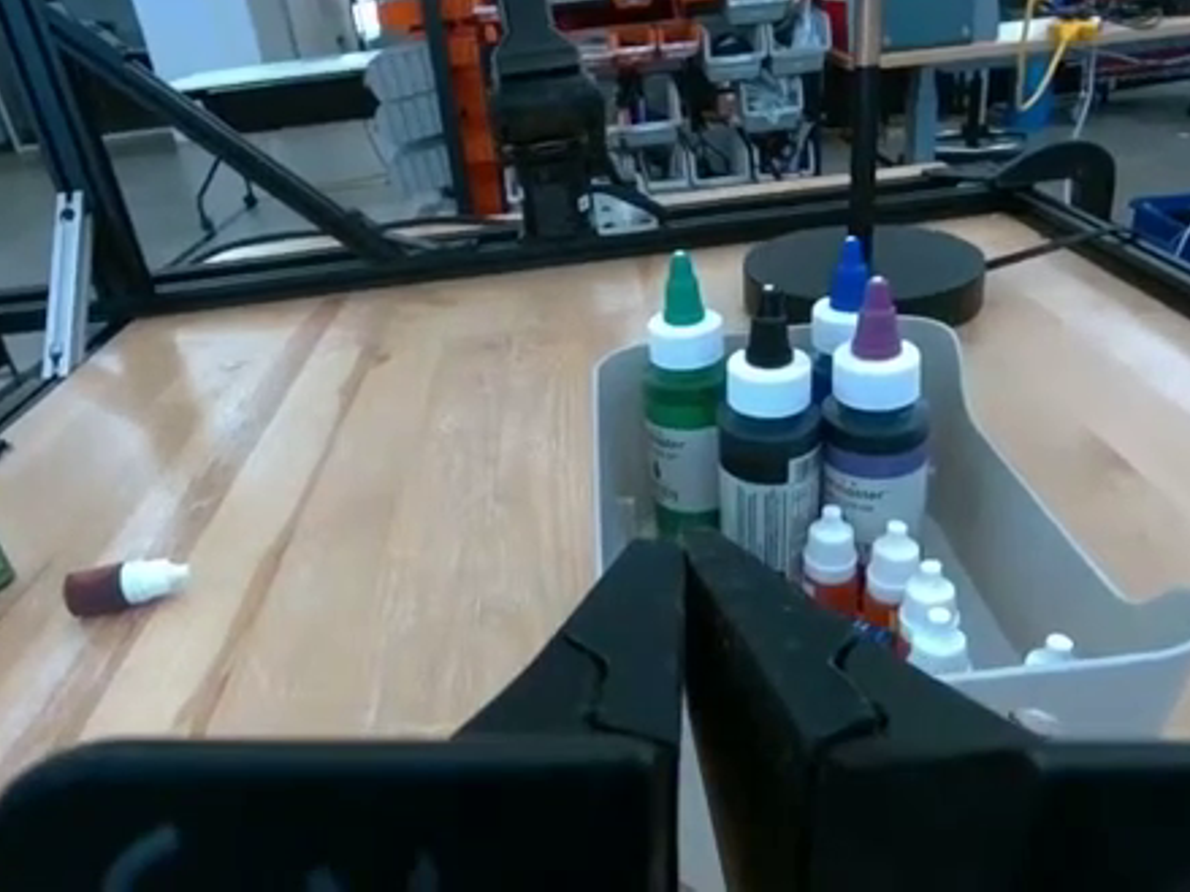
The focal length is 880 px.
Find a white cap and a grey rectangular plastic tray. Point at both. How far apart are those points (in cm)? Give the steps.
White cap: at (833, 551), depth ≈ 28.8 cm
Grey rectangular plastic tray: at (1036, 592), depth ≈ 26.9 cm
Gap in the image plane ≈ 5.9 cm
Depth gap = 28.8 - 26.9 = 1.9 cm
Total distance = sqrt(gap in the image plane^2 + depth gap^2) = sqrt(5.9^2 + 1.9^2) = 6.2 cm
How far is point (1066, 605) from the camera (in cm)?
25.1
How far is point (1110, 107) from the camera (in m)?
3.955
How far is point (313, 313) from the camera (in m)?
0.670
